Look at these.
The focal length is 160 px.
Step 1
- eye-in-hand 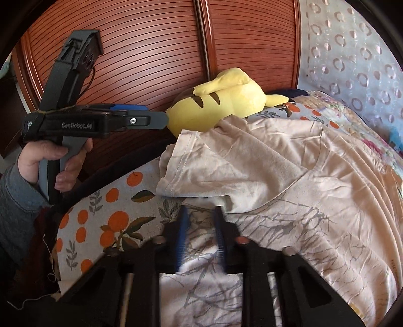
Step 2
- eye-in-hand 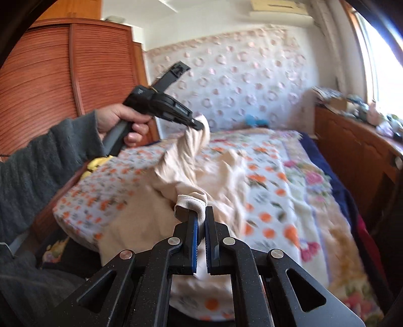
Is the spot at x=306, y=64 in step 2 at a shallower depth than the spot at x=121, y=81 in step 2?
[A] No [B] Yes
A
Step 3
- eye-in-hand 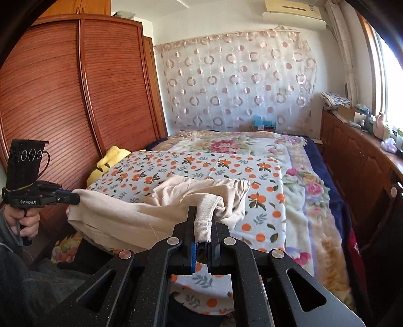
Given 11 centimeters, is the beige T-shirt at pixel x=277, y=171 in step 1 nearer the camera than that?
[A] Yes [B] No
B
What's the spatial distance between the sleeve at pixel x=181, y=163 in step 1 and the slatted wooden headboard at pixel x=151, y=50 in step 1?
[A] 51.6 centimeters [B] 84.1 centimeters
A
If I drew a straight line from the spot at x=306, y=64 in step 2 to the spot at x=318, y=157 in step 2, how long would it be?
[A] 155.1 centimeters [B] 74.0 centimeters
A
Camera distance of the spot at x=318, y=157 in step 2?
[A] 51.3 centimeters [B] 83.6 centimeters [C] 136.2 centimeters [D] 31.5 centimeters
B
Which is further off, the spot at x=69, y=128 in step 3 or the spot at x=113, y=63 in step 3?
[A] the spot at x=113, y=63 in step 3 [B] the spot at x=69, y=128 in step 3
A
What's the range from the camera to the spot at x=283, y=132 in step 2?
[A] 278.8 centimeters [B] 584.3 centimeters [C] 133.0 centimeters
C
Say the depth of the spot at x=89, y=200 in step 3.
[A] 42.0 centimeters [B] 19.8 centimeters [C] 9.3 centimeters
B
